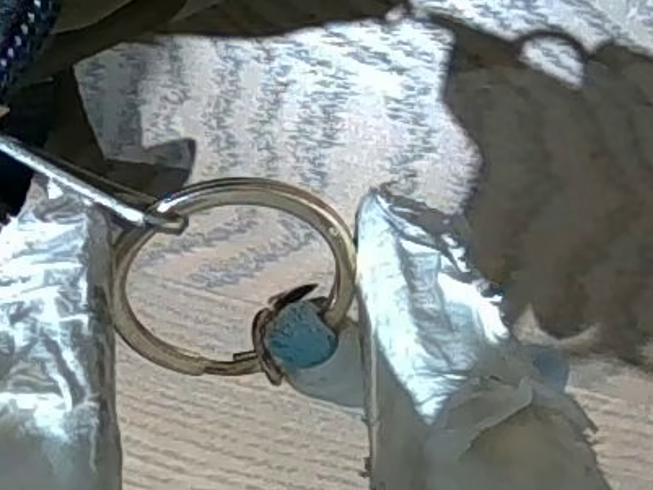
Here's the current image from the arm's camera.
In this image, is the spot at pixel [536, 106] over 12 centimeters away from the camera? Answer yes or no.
yes
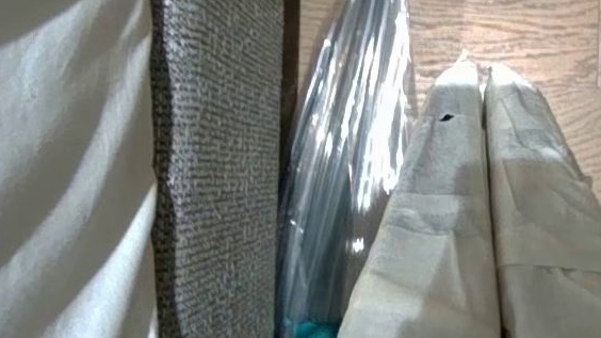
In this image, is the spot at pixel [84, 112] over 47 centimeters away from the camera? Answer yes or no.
no
